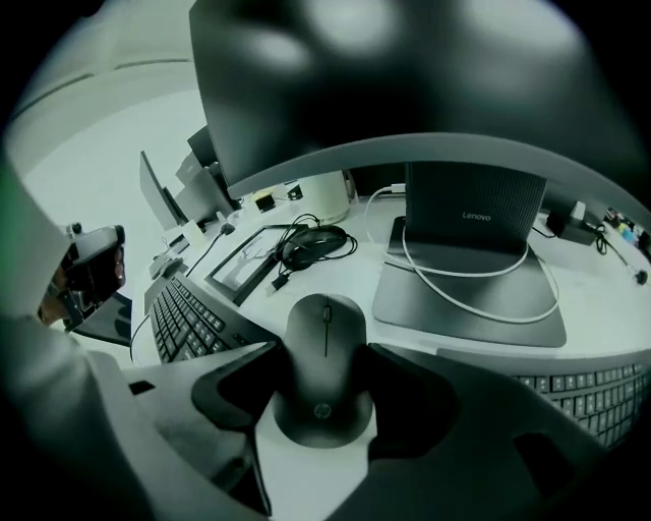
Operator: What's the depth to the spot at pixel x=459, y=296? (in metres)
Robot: About 0.115 metres
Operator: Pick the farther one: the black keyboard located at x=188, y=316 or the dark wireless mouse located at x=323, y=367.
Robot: The black keyboard
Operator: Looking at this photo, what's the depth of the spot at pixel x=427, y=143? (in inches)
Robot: About 2.4 inches
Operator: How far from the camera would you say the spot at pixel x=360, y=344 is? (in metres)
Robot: About 0.093 metres
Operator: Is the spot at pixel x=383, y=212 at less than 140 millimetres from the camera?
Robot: No
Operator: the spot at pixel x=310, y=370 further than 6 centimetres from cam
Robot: Yes
